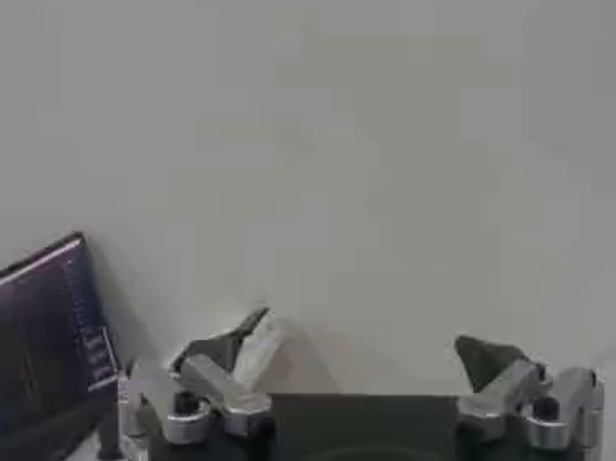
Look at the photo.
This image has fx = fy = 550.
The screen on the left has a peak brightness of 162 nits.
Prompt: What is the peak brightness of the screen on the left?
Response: 162 nits

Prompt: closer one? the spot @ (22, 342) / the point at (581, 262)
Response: the point at (581, 262)

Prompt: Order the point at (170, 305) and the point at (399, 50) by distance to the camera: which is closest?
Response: the point at (399, 50)

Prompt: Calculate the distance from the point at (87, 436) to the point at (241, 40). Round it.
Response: 54 cm

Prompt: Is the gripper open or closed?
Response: The gripper is open.

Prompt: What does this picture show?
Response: A robot gripper is in front of a plain pale surface, with a dark screen off to the left and a small white object near one of the fingers.

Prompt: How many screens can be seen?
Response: One screen can be seen.

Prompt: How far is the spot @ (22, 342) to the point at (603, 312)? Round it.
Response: 84 cm

